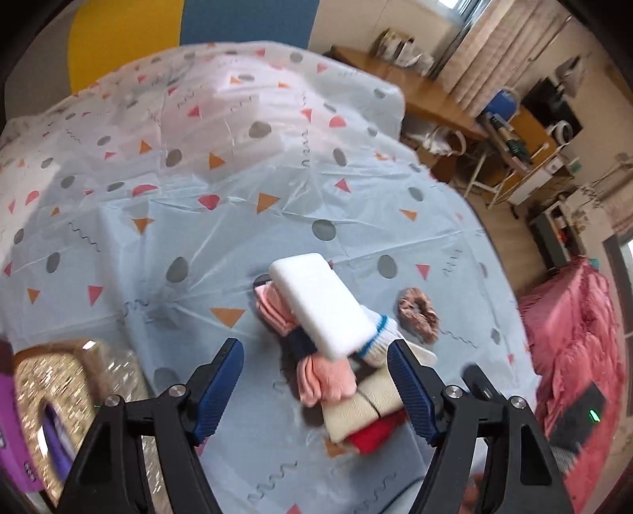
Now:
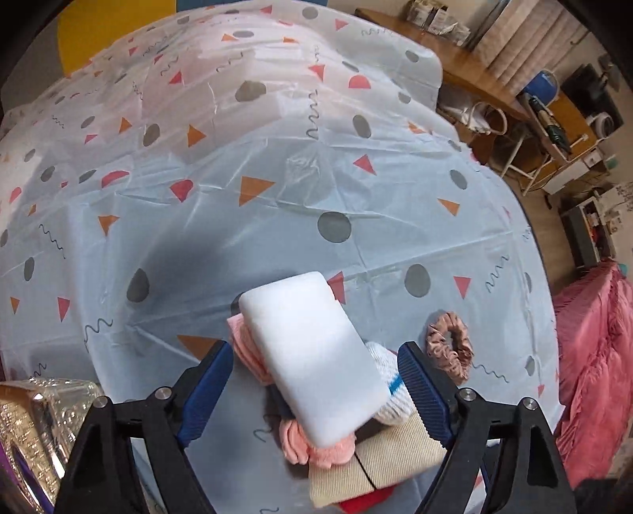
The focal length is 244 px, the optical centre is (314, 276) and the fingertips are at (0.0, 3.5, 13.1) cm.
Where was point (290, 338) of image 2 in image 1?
[308, 291]
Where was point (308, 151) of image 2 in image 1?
[303, 176]
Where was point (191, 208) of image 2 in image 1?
[219, 215]
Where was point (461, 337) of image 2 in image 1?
[426, 306]
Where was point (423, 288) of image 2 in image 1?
[392, 272]
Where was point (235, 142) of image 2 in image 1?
[251, 168]
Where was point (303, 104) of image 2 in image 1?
[298, 141]
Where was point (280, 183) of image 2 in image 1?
[284, 199]
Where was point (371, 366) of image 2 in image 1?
[362, 314]
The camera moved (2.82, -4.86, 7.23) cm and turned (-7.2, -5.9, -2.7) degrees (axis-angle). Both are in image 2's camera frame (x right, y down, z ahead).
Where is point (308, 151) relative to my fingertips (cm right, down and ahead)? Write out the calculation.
In image 1: (303, 176)
Lens distortion: small
Without the rotation = (303, 176) rotated by (7.2, 5.9, 2.7) degrees = (334, 138)
Shift in x = 334 - 308 = 26 px
Pixels from centre = 334 - 314 = 20 px
Depth = (focal length · move right - pixels from centre · move ahead) / shift = (244 · 2.82 - 20 · 7.23) / 26 = (688.08 - 144.6) / 26 = 543.48 / 26 = 20.9 cm
Right of the camera ≈ -0.5 cm
Down from the camera ≈ -11.8 cm
Offset = (right, down, depth) - fingertips = (-0.5, -11.8, 20.9) - (0.0, 3.5, 13.1) = (-0.5, -15.3, 7.8) cm
Would closing now pinch that exact spot? no
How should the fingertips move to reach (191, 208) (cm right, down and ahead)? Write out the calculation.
In image 1: (219, 215)
Lens distortion: too large to triangulate
Depth ≈ 18.2 cm
Right of the camera ≈ -10.4 cm
Down from the camera ≈ -5.7 cm
Offset = (right, down, depth) - fingertips = (-10.4, -5.7, 18.2) - (0.0, 3.5, 13.1) = (-10.4, -9.2, 5.1) cm
Would closing now pinch that exact spot? no
